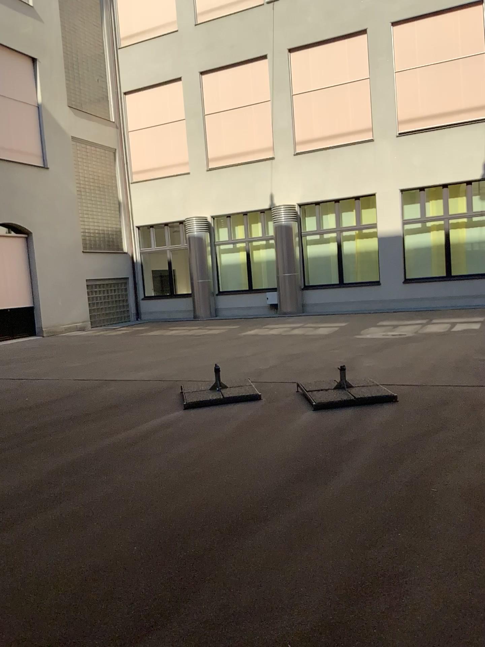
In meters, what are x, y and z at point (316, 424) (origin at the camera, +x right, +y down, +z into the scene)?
(0.65, 0.92, 4.84)

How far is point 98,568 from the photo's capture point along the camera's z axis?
2.82 metres

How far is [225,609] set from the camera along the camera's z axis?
7.87 ft

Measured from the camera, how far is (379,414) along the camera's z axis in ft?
16.2

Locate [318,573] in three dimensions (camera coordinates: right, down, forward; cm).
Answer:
(36, 121, 260)

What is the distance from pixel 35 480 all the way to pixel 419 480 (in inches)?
111

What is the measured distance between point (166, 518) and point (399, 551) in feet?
4.58

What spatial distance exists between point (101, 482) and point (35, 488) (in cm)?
49

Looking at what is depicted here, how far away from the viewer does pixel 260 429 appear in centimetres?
485

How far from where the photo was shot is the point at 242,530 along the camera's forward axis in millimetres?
3092

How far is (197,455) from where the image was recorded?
4.38m

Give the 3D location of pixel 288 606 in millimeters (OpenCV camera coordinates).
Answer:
(195, 1251, 2373)

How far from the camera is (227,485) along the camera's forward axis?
3750mm

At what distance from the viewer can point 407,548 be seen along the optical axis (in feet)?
9.00

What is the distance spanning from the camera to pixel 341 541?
9.45 ft
